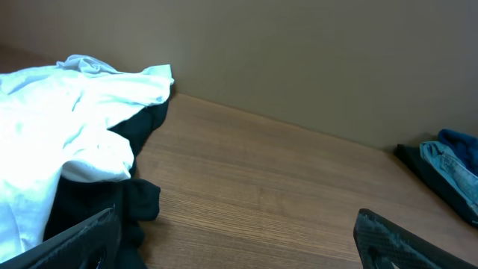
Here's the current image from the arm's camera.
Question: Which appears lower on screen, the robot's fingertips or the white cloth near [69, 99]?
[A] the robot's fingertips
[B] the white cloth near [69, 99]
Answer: [A] the robot's fingertips

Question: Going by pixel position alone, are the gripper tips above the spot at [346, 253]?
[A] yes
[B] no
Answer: [A] yes

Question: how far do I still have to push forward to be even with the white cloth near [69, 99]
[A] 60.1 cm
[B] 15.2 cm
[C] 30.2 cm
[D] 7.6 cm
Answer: [C] 30.2 cm

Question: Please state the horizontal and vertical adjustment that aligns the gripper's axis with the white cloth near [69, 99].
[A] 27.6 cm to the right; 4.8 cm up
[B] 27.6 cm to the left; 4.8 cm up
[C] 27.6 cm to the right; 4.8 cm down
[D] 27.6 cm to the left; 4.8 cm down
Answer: [D] 27.6 cm to the left; 4.8 cm down

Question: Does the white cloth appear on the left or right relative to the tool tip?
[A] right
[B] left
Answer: [B] left

